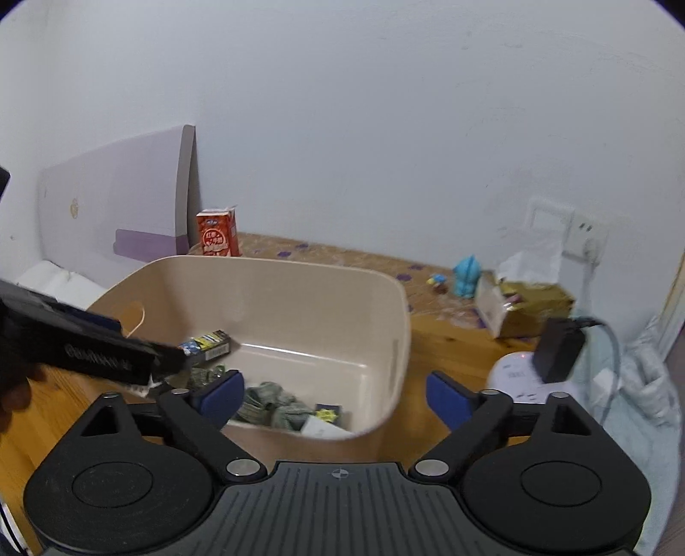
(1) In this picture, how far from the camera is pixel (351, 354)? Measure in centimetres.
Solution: It's about 36 cm away.
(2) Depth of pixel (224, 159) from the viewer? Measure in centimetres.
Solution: 69 cm.
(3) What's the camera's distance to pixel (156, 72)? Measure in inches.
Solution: Its depth is about 25 in.
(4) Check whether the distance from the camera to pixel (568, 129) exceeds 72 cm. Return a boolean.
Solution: false
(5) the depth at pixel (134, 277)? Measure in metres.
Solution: 0.31 m, roughly.
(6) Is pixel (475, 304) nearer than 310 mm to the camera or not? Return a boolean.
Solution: false
